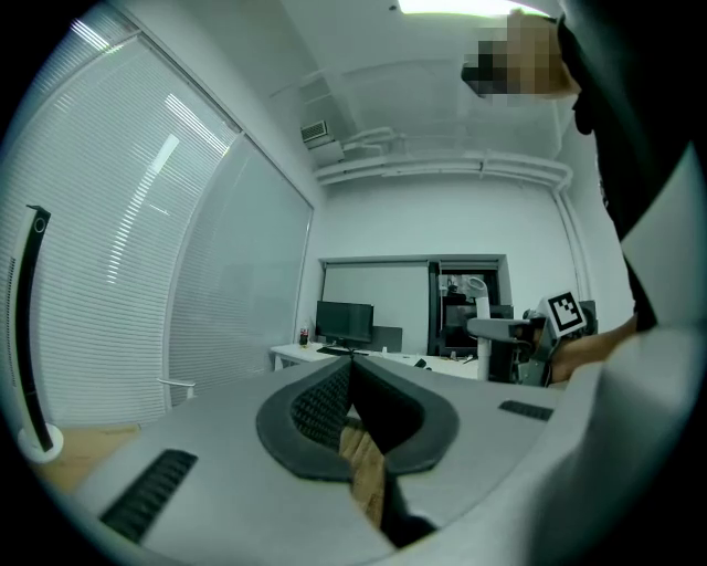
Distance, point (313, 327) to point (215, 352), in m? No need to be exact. Roughly 1.14 m.
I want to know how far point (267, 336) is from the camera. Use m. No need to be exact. 1.28 m, roughly.
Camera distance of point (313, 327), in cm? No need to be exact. I'd say 190 cm.
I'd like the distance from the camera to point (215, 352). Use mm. Roughly 837 mm.
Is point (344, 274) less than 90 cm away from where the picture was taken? No
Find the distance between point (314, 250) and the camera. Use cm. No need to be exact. Looks like 195 cm.
